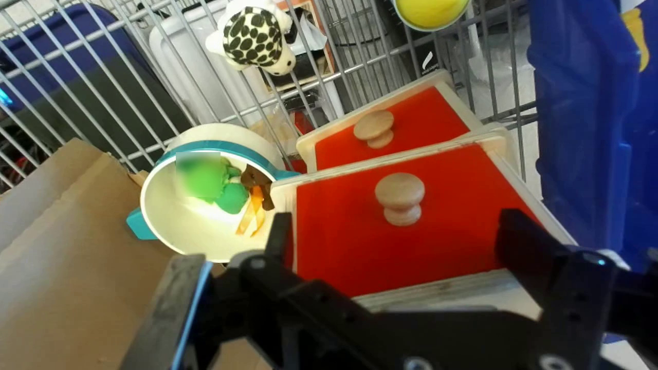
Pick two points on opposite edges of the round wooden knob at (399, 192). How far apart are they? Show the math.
True span ≈ 2.8 cm
Edges: (399, 172), (399, 225)
Span in the image = 225 - 172 = 53 px
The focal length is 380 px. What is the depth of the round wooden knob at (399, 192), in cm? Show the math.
Depth = focal length × true span / span in the image = 380 × 2.8 / 53 = 20.1 cm
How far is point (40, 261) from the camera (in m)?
0.290
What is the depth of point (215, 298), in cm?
10.9
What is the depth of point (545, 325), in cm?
8.0
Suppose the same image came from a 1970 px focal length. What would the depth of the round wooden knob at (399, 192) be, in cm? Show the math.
Depth = focal length × true span / span in the image = 1970 × 2.8 / 53 = 104.1 cm
